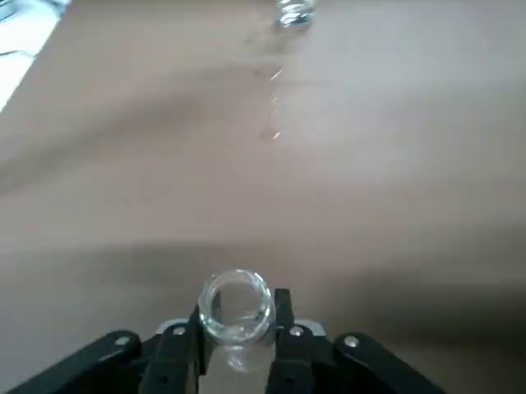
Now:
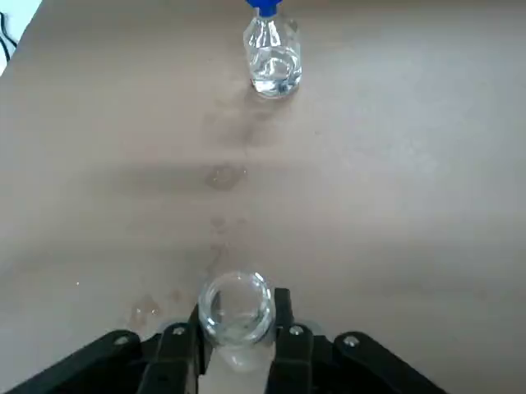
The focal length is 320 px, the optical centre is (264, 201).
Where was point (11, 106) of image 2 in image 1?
[72, 40]
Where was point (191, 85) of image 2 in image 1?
[229, 24]
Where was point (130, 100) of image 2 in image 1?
[179, 33]
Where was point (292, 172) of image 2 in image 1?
[318, 66]
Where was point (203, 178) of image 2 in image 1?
[251, 72]
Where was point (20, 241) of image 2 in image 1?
[100, 117]
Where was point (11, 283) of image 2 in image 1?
[99, 142]
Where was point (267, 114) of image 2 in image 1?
[292, 37]
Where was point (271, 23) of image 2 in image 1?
out of view
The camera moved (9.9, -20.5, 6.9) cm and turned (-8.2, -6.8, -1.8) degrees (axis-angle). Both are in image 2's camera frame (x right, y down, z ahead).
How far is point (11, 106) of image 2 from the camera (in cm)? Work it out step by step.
In image 1: (72, 40)
Lens distortion: small
With the camera's turn undone = (72, 40) rotated by (8.2, 6.8, 1.8) degrees = (113, -15)
Disparity in y = -15 - 106 = -121 px
Pixels from centre = -15 - 201 = -216 px
Depth = (focal length * move down - pixels from centre * move ahead) / disparity = (320 * (-20.5) - (-216) * 6.9) / (-121) = (-6560 - (-1490.4)) / (-121) = -5069.6 / (-121) = 41.9 cm
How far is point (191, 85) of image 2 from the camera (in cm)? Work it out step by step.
In image 1: (229, 24)
Lens distortion: small
With the camera's turn undone = (229, 24) rotated by (8.2, 6.8, 1.8) degrees = (272, -41)
Disparity in y = -41 - 85 = -126 px
Pixels from centre = -41 - 201 = -242 px
Depth = (focal length * move down - pixels from centre * move ahead) / disparity = (320 * (-20.5) - (-242) * 6.9) / (-126) = (-6560 - (-1669.8)) / (-126) = -4890.2 / (-126) = 38.8 cm
